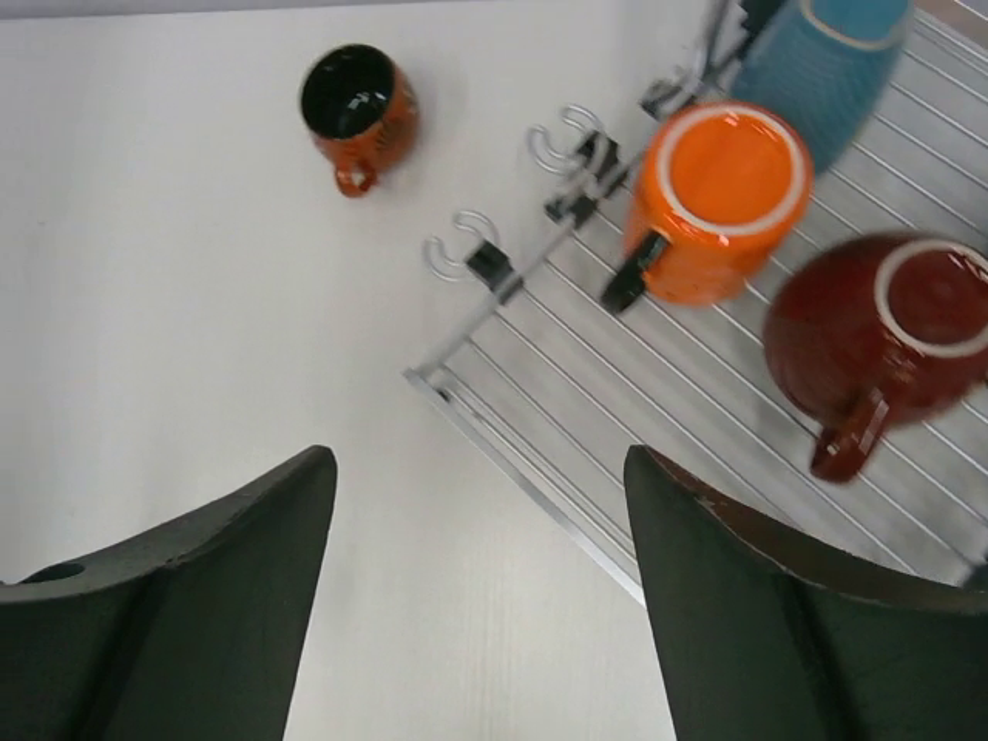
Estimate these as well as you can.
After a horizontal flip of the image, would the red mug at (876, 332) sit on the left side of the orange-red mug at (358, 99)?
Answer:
Yes.
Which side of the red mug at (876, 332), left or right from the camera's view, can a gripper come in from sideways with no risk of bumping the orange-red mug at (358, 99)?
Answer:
Right.
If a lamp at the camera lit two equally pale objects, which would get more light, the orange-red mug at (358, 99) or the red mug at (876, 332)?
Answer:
The red mug.
